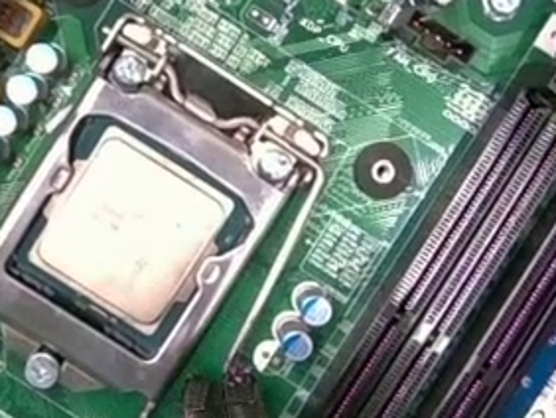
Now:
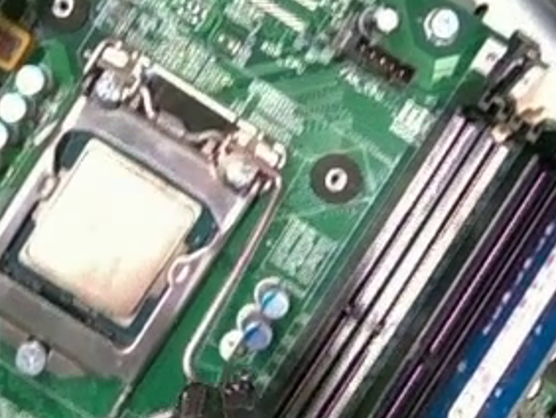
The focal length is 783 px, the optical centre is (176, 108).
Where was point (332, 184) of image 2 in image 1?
[378, 176]
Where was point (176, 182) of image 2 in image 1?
[205, 173]
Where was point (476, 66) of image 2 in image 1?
[539, 45]
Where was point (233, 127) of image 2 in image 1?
[269, 112]
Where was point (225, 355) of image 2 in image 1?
[259, 367]
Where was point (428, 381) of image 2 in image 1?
[488, 397]
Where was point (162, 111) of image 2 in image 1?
[190, 94]
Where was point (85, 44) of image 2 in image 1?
[103, 19]
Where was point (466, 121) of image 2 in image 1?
[529, 106]
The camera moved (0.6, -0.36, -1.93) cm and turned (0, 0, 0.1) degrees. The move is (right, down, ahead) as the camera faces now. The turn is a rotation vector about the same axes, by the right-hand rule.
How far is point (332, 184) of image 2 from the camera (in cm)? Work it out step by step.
In image 1: (378, 176)
Lens distortion: small
With the camera's turn undone = (378, 176) rotated by (0, 0, -0.1) degrees = (378, 176)
Disparity in x = 378 - 332 = 46 px
Pixels from centre = 378 - 176 = 202 px
Depth = (focal length × move right - pixels from centre × move ahead) / disparity = (783 × 0.6 - 202 × (-1.93)) / 46 = (469.8 - (-389.86)) / 46 = 859.66 / 46 = 18.7 cm
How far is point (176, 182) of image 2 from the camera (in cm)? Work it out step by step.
In image 1: (205, 173)
Lens distortion: small
With the camera's turn undone = (205, 173) rotated by (0, 0, -0.1) degrees = (205, 173)
Disparity in x = 205 - 176 = 29 px
Pixels from centre = 205 - 176 = 29 px
Depth = (focal length × move right - pixels from centre × move ahead) / disparity = (783 × 0.6 - 29 × (-1.93)) / 29 = (469.8 - (-55.97)) / 29 = 525.77 / 29 = 18.1 cm
